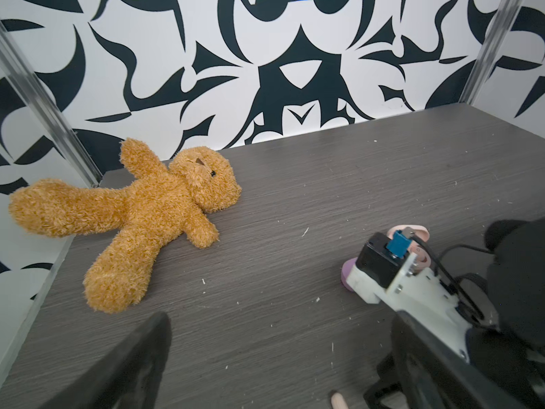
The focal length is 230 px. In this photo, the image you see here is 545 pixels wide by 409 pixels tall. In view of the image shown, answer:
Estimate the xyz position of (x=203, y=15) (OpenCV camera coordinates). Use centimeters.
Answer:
(-15.3, -39.1, 49.3)

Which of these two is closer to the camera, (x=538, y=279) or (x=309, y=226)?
(x=538, y=279)

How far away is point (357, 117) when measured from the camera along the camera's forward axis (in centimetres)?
73.2

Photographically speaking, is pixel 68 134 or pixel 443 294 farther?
pixel 68 134

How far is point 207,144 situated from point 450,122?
725 mm

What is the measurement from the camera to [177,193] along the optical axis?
409 millimetres

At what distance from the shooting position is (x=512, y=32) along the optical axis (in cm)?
62.3

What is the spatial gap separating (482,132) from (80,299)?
963 mm

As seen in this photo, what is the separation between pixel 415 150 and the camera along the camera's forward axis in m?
0.573

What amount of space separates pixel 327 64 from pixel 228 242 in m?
0.524

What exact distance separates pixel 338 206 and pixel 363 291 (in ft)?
0.899

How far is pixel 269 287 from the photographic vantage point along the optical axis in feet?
1.160

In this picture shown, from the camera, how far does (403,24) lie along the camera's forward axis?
0.597 meters

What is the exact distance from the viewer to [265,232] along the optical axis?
1.404 ft

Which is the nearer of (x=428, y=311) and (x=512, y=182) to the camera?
(x=428, y=311)

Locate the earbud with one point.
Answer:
[337, 400]

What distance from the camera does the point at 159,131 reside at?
0.617 meters

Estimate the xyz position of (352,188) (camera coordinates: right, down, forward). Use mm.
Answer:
(174, -32, 489)
